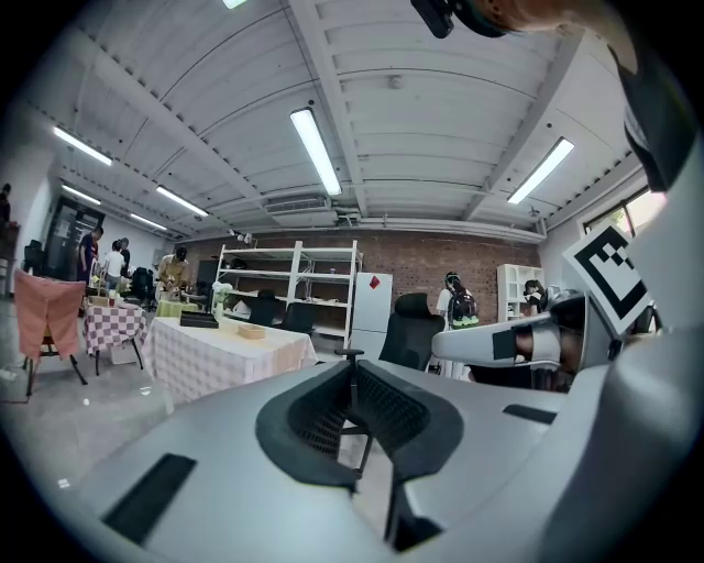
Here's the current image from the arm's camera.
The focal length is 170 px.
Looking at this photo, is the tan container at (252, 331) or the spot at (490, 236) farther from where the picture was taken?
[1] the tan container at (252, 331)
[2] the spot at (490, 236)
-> 2
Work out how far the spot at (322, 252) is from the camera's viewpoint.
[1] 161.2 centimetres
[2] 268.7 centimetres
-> 2
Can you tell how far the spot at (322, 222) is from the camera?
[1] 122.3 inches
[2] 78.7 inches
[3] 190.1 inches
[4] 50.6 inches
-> 1
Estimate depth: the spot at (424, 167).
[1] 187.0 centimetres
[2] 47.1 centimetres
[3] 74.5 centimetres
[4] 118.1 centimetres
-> 1
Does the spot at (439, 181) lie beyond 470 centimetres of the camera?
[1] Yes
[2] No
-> 2
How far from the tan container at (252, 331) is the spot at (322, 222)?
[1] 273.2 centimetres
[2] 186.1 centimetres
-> 1
